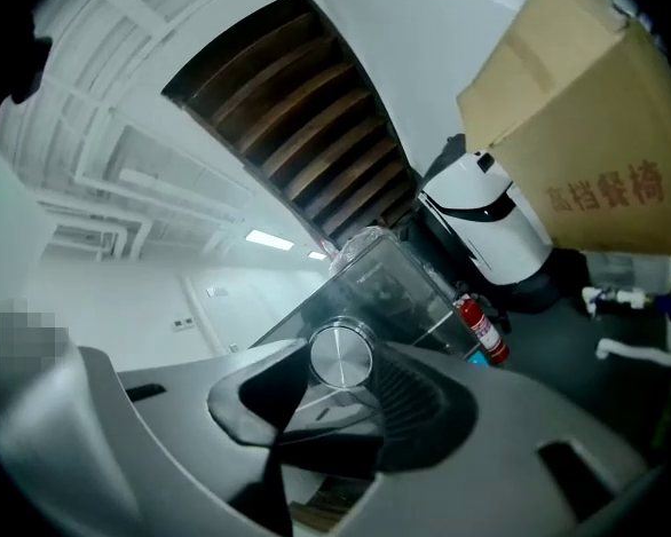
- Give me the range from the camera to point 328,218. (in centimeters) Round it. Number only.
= 177
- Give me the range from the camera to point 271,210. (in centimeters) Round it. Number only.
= 242
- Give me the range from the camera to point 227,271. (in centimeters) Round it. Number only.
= 212
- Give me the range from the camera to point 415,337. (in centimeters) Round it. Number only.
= 14
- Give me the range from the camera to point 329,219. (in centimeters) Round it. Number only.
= 177
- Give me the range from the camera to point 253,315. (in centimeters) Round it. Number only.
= 203
